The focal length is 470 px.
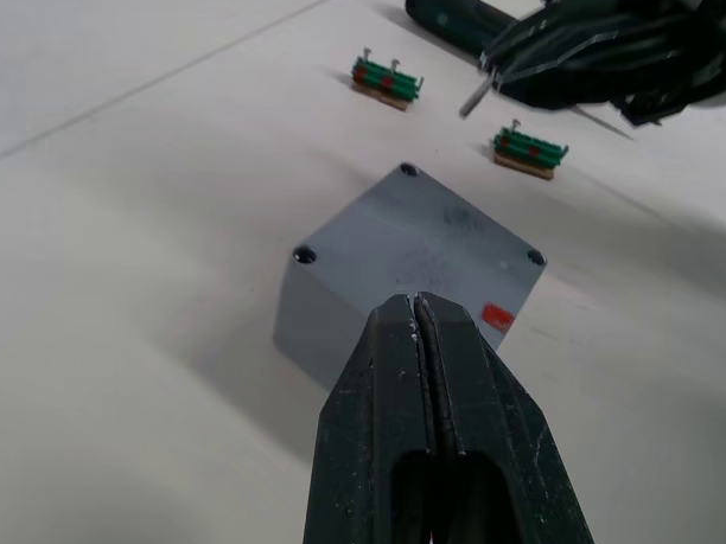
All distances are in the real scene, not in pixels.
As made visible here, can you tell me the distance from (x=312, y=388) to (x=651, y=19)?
171 millimetres

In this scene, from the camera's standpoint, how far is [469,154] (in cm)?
32.1

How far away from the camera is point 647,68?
0.15m

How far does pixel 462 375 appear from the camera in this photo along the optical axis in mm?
65

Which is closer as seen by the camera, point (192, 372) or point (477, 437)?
point (477, 437)

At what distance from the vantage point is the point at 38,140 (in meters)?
0.24

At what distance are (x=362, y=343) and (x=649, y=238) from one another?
0.31 metres

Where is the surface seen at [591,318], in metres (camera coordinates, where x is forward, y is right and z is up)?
(0.249, 0.123, -0.025)

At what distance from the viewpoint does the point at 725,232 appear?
0.34m

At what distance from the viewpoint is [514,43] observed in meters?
0.14

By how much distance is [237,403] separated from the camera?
173 millimetres

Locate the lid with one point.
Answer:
(428, 243)

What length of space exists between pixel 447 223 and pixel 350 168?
11.5cm

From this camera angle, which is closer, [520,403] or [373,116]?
[520,403]

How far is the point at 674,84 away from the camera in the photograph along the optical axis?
0.505 ft

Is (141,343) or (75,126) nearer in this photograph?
(141,343)

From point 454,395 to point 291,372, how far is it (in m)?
0.13

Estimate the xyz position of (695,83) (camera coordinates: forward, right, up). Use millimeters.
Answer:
(157, 115, 65)
